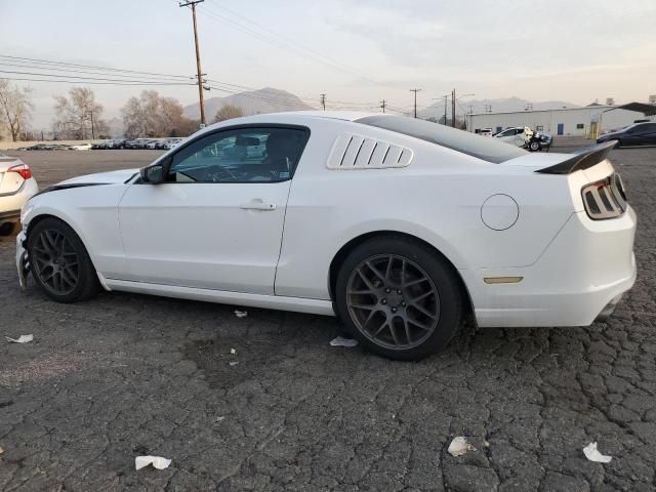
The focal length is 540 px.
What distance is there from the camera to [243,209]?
3.62 m

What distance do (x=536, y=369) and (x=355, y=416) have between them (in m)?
1.18

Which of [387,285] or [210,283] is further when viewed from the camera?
[210,283]

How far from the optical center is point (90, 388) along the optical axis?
3.13m

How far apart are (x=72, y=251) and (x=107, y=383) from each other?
5.75 ft

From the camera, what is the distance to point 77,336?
3934 mm

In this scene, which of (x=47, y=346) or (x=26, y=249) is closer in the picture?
(x=47, y=346)

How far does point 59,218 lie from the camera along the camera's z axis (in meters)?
4.53

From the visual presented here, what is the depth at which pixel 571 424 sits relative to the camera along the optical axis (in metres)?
2.59

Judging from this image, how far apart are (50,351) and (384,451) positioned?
8.18 ft

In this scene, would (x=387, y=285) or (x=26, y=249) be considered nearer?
(x=387, y=285)

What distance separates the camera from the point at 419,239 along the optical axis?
3129 mm

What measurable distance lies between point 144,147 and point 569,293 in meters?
73.7

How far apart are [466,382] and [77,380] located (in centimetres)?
230

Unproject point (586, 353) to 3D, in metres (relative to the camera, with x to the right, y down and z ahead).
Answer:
(1.61, 0.67, 3.36)

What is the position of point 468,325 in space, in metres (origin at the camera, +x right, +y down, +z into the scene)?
(1.01, 0.57, 3.89)

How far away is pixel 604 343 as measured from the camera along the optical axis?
348 centimetres

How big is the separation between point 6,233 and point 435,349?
7547 mm

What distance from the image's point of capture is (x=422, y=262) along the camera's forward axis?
10.2 ft

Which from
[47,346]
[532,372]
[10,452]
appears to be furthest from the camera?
[47,346]

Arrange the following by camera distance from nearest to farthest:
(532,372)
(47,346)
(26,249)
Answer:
(532,372), (47,346), (26,249)

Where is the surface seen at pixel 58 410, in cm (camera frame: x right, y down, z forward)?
(-145, 88, 291)

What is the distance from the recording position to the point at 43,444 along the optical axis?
260 centimetres
